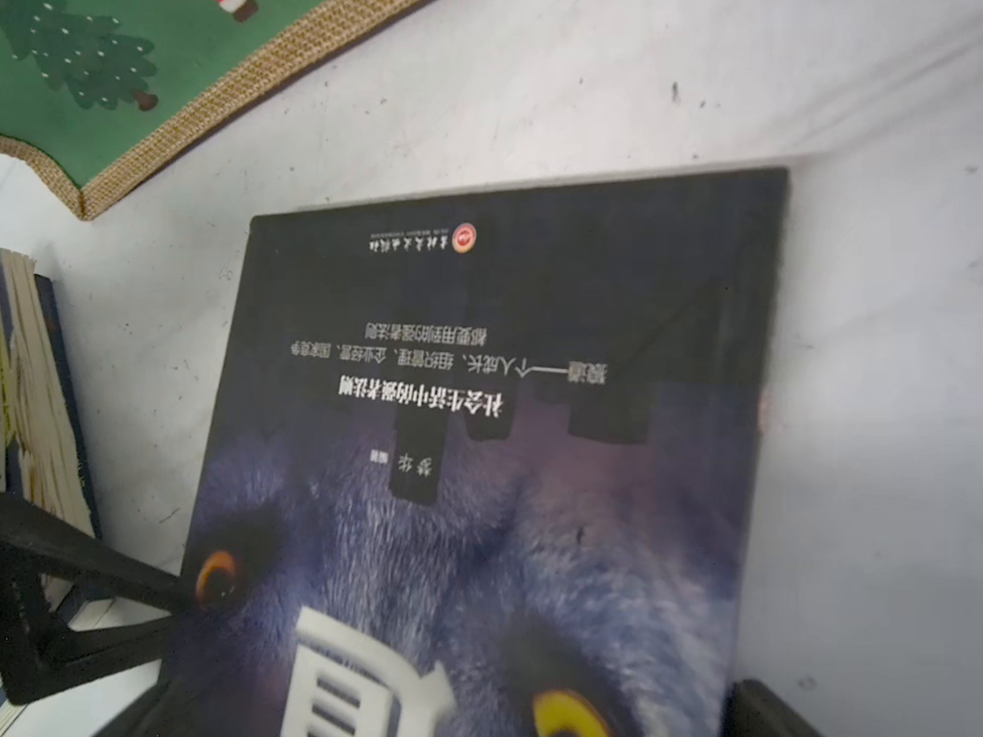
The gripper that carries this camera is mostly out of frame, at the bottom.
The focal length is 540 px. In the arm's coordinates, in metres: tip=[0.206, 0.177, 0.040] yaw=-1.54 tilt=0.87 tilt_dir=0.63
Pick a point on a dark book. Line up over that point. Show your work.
Dark book: pixel (453, 655)
Spot straight below the gripper: (513, 684)
Offset right in the image ≈ -0.015 m
Offset up in the image ≈ 0.003 m
Image right, in the arm's axes = (cos(yaw), sin(yaw)) = (cos(-1.54), sin(-1.54)) = (0.031, -1.000)
Image up, in the arm's axes = (-sin(yaw), cos(yaw)) = (1.000, 0.031)
Move = offset right × image right + offset up × image up = -0.015 × (0.031, -1.000) + 0.003 × (1.000, 0.031) = (0.003, 0.015) m
New position = tip + move = (0.206, 0.177) + (0.003, 0.015) = (0.209, 0.192) m
Length of the move = √(0.003² + 0.015²) = 0.015 m
Lined up before moving (within 0.02 m)? 0.015 < 0.02, so yes
